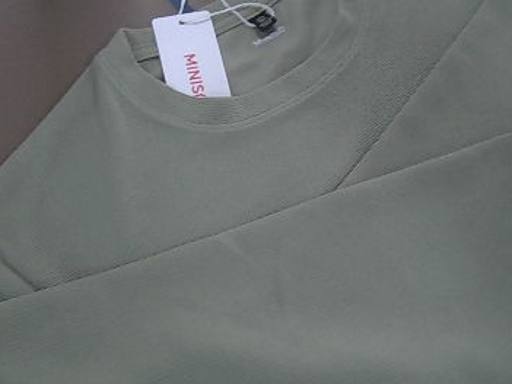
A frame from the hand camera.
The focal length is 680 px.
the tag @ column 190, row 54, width Roughly 4.0 cm.
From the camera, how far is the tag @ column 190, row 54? Roughly 45.9 cm.
